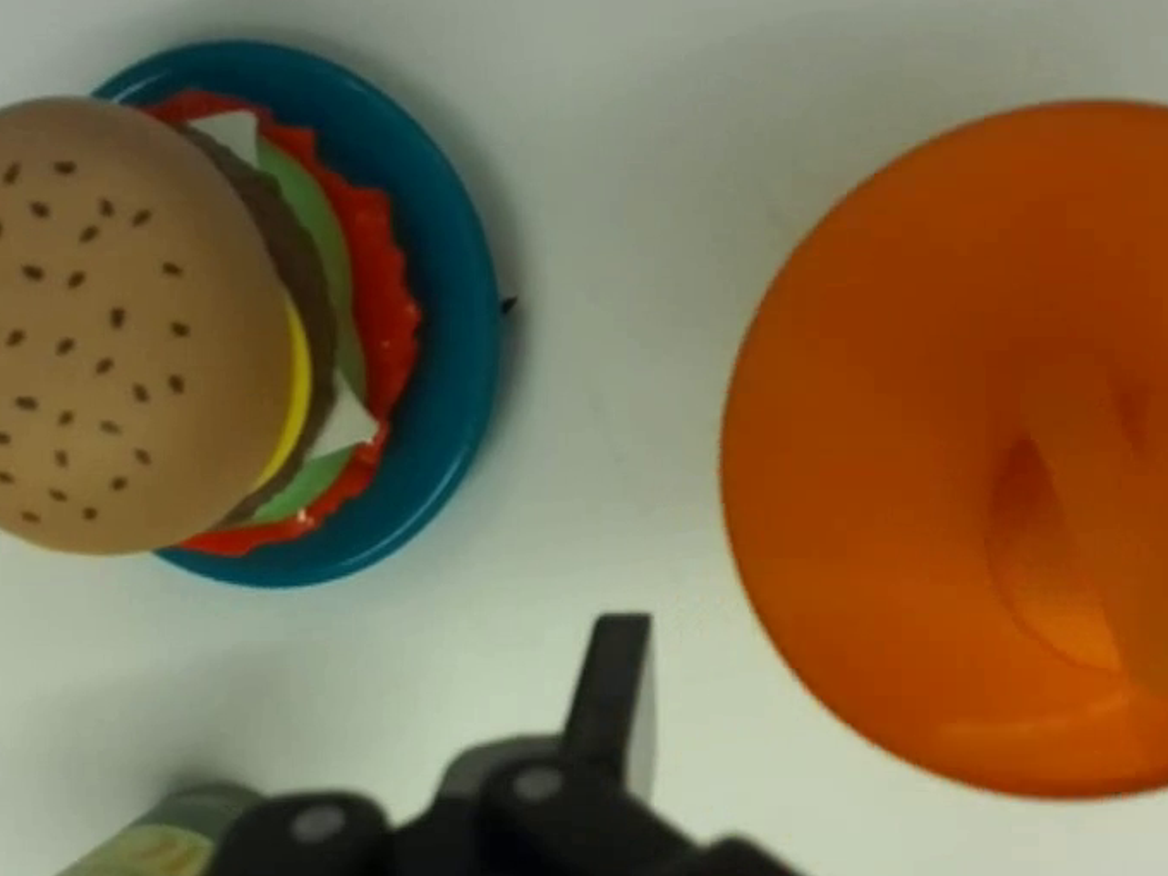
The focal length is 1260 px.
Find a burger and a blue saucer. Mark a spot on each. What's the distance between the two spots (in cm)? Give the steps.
Burger: pixel (138, 311), depth ≈ 17.5 cm
Blue saucer: pixel (373, 148), depth ≈ 22.0 cm
Gap in the image plane ≈ 4.0 cm
Depth gap = 22.0 − 17.5 = 4.5 cm
Total distance = √(gap in the image plane² + depth gap²) = √(4.0² + 4.5²) = 6.0 cm
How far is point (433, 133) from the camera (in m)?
0.228
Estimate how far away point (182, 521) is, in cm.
19.0
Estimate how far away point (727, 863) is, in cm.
9.6
